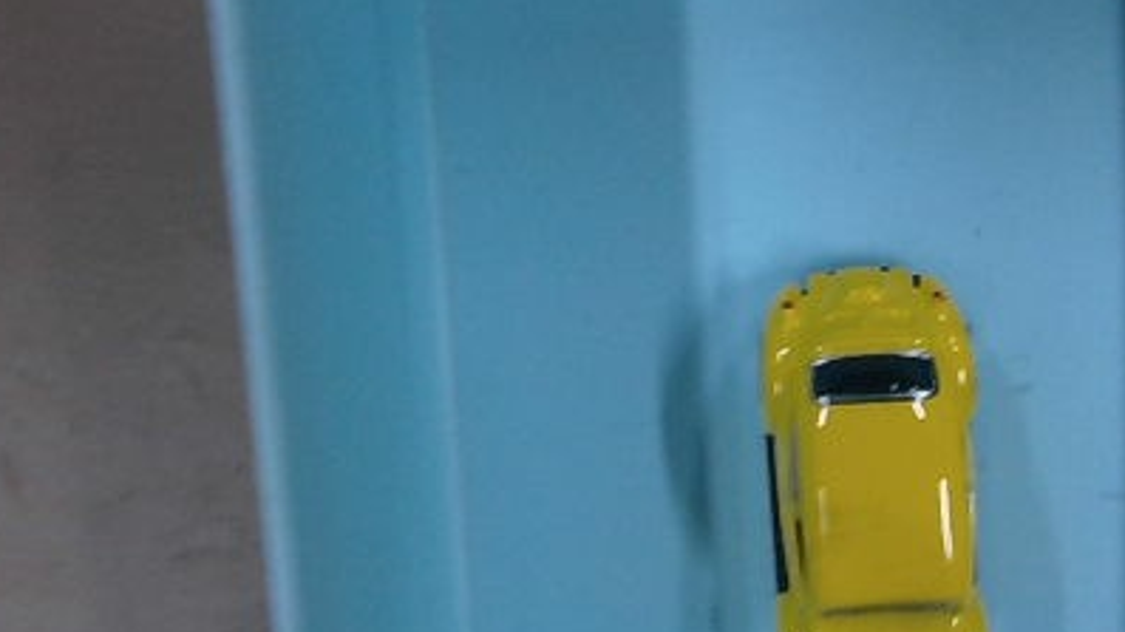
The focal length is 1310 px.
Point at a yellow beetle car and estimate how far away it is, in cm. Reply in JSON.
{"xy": [865, 352], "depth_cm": 26.5}
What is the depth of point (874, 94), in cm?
29.8
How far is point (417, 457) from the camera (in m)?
0.287
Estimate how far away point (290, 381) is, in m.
0.216
